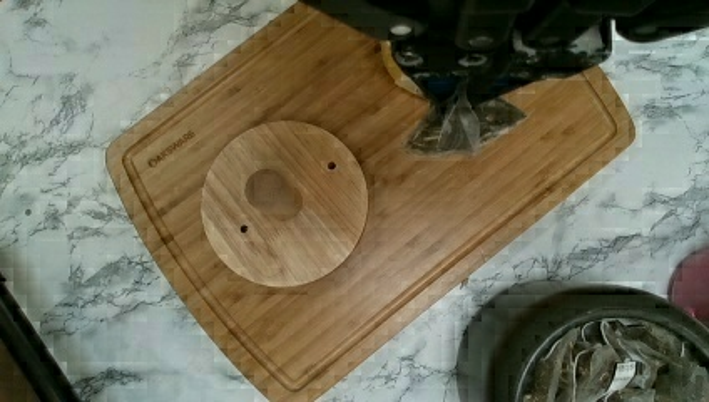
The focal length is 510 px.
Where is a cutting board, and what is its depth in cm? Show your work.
Position in the image: (208, 92)
Edges: (265, 29), (465, 278)
Span in pixels = √((465 − 265)² + (278 − 29)²) = 319 px
Real span ≈ 29.9 cm
Distance from the camera = focal length × real span / span in pixels = 510 × 29.9 / 319 = 47.8 cm
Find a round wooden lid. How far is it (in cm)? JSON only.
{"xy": [285, 203], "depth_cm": 38.2}
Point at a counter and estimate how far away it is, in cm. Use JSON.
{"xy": [67, 57], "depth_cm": 51.9}
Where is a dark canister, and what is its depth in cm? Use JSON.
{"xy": [502, 334], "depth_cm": 34.5}
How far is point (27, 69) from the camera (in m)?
0.519
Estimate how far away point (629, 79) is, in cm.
47.8
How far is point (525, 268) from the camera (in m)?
0.457
